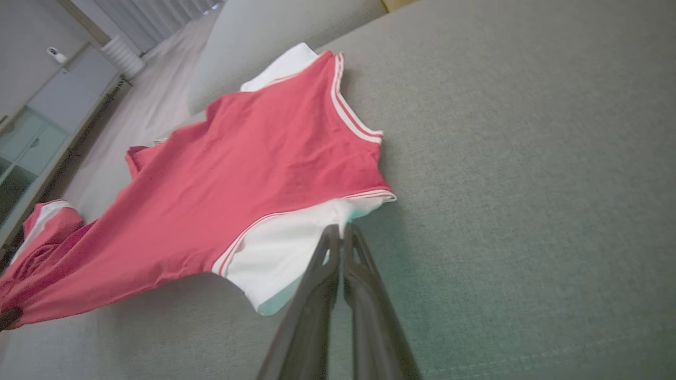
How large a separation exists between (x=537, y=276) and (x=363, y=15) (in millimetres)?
619

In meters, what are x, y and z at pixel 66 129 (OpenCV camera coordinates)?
(-2.126, -0.640, 1.929)

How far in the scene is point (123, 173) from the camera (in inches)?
19.62

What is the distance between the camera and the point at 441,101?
246 millimetres

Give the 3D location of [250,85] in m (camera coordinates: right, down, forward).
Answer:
(-0.140, -0.201, 0.412)

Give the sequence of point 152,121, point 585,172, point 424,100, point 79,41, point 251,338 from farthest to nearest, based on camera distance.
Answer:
point 79,41 > point 152,121 > point 424,100 > point 251,338 > point 585,172

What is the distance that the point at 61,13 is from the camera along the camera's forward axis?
2.271 meters

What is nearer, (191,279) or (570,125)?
(570,125)

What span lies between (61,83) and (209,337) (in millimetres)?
2937

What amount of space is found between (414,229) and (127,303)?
0.344m

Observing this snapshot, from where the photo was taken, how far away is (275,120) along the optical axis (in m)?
0.321

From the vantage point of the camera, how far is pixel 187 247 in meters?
0.258

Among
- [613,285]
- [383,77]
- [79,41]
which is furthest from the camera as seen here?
[79,41]

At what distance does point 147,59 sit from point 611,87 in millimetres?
4127

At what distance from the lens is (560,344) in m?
0.149

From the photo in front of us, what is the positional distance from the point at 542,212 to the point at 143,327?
391mm

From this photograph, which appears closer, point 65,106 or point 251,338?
point 251,338

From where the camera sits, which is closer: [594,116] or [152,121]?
[594,116]

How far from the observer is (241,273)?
181mm

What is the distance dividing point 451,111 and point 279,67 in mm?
292

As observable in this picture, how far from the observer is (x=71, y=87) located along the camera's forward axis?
79.40 inches

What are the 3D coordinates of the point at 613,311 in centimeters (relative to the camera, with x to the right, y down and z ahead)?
(16.1, 5.9, 14.4)

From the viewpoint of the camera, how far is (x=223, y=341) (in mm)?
236
